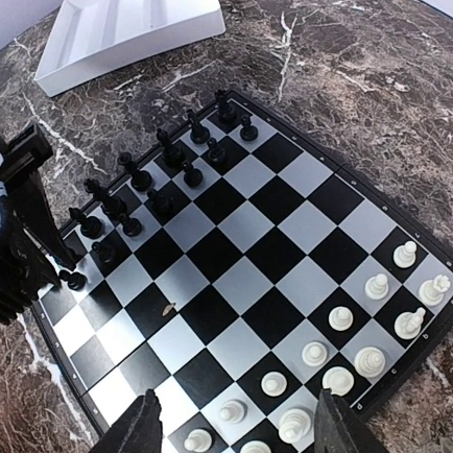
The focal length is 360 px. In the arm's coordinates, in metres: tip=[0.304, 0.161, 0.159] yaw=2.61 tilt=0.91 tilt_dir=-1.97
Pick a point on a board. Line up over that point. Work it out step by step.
Board: pixel (210, 301)
Spot straight below the gripper: (274, 401)
Offset right in the image: about -0.043 m
Offset up in the image: about 0.070 m
Image right, in the arm's axes = (cos(yaw), sin(yaw)) = (cos(2.61), sin(2.61)) = (-0.862, 0.507)
Image up, in the arm's axes = (-sin(yaw), cos(yaw)) = (-0.507, -0.862)
Move = offset right * image right + offset up * image up = -0.043 * (-0.862, 0.507) + 0.070 * (-0.507, -0.862) = (0.002, -0.082) m
New position = tip + move = (0.304, 0.161) + (0.002, -0.082) = (0.306, 0.079) m
Distance to move = sqrt(0.002^2 + (-0.082)^2) = 0.082 m
Lined up already (within 0.02 m)? 0.082 >= 0.02, so no
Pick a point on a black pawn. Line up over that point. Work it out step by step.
Black pawn: pixel (140, 179)
Spot straight below the gripper: (274, 401)
Offset right in the image: about -0.107 m
Offset up in the image: about 0.176 m
Image right, in the arm's axes = (cos(yaw), sin(yaw)) = (cos(2.61), sin(2.61)) = (-0.862, 0.507)
Image up, in the arm's axes = (-sin(yaw), cos(yaw)) = (-0.507, -0.862)
Move = offset right * image right + offset up * image up = -0.107 * (-0.862, 0.507) + 0.176 * (-0.507, -0.862) = (0.003, -0.206) m
New position = tip + move = (0.304, 0.161) + (0.003, -0.206) = (0.307, -0.045) m
Distance to move = sqrt(0.003^2 + (-0.206)^2) = 0.206 m
Lined up already (within 0.02 m)? 0.206 >= 0.02, so no
